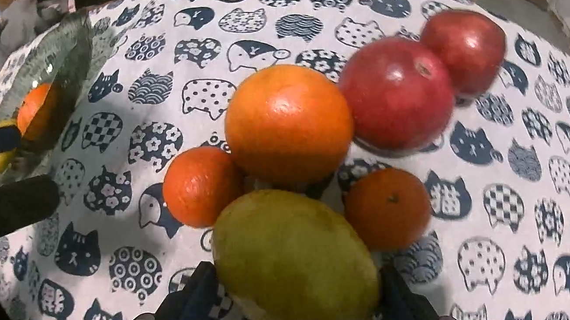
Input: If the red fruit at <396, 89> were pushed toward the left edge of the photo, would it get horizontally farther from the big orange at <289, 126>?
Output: No
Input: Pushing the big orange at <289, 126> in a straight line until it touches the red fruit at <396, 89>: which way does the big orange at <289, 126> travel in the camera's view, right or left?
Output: Right
